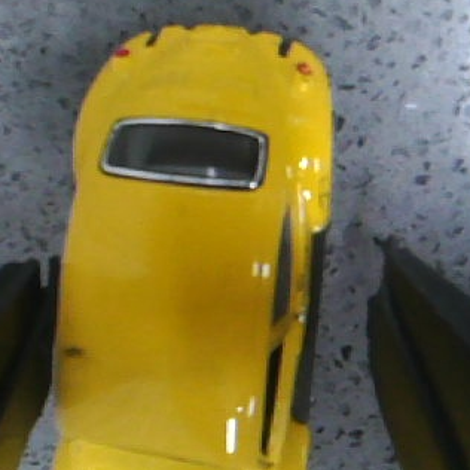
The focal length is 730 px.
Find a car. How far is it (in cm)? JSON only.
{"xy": [200, 214], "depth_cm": 10.5}
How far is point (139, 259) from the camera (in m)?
0.106
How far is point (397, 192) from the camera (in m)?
0.138
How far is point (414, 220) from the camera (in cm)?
13.8
